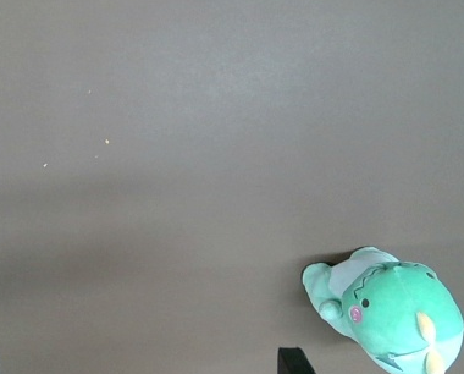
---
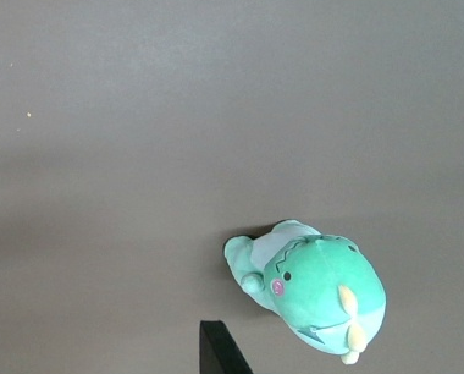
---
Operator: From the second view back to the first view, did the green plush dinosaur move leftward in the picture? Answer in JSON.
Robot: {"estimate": "no"}
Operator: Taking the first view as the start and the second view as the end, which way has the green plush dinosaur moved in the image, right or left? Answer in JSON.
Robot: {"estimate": "left"}
